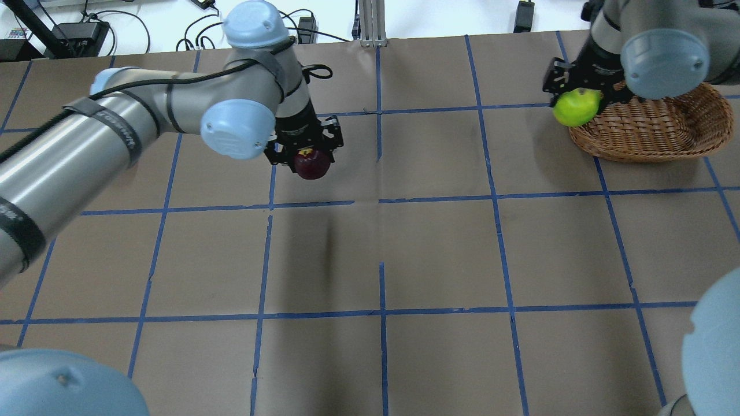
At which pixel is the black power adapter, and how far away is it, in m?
(525, 13), 1.169 m
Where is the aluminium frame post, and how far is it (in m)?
(372, 13), 0.974 m
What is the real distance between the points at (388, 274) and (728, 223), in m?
0.706
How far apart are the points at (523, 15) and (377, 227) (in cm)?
79.9
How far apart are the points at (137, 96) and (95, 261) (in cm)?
57.5
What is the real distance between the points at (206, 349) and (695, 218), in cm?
101.6
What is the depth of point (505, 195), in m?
0.871
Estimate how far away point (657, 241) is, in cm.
81.3
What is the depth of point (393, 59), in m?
1.046
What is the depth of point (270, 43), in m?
0.495
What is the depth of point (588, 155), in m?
0.900
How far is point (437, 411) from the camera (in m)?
0.708
